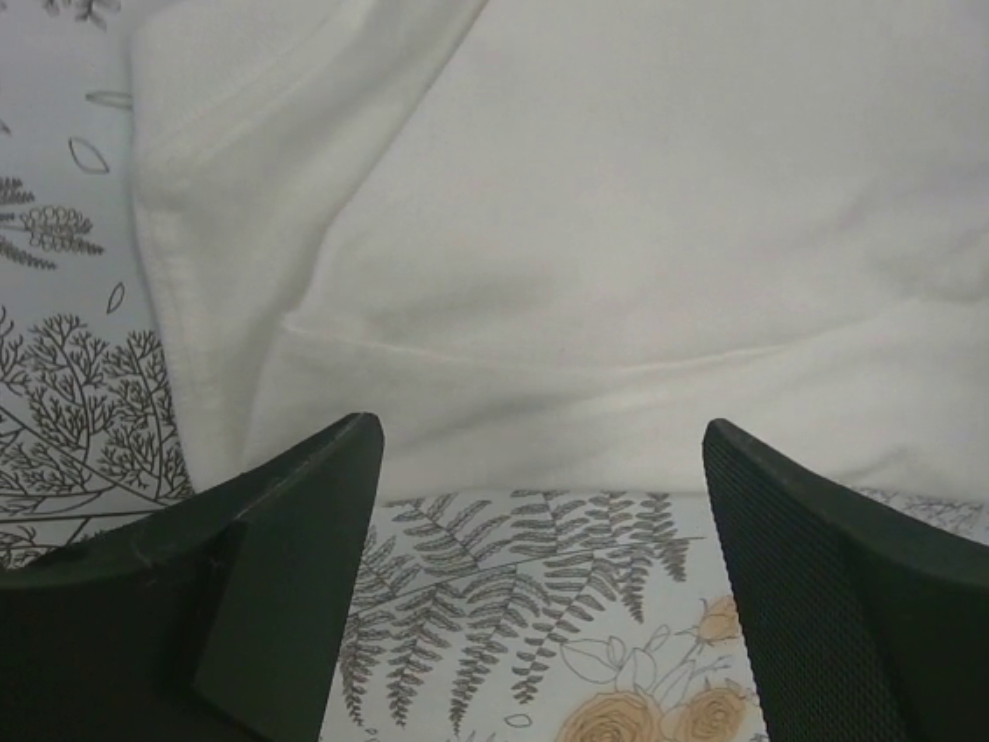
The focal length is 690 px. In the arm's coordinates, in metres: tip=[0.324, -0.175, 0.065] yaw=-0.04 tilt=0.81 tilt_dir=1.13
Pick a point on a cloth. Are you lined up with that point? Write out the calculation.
Cloth: at (589, 195)
Going straight down, the gripper lands at: (477, 393)
Gap right in the picture ≈ 0.032 m
Gap up in the picture ≈ 0.054 m
Picture right, in the arm's axes = (cos(yaw), sin(yaw)) = (cos(-0.04), sin(-0.04)) = (0.999, -0.040)
Picture up, in the arm's axes = (-sin(yaw), cos(yaw)) = (0.040, 0.999)
Move = gap right × picture right + gap up × picture up = 0.032 × (0.999, -0.040) + 0.054 × (0.040, 0.999) = (0.034, 0.053) m
Goal = tip + move = (0.324, -0.175) + (0.034, 0.053) = (0.358, -0.122) m
Length of the move = √(0.034² + 0.053²) = 0.063 m
Lined up (within 0.02 m)? 0.063 ≥ 0.02, so no
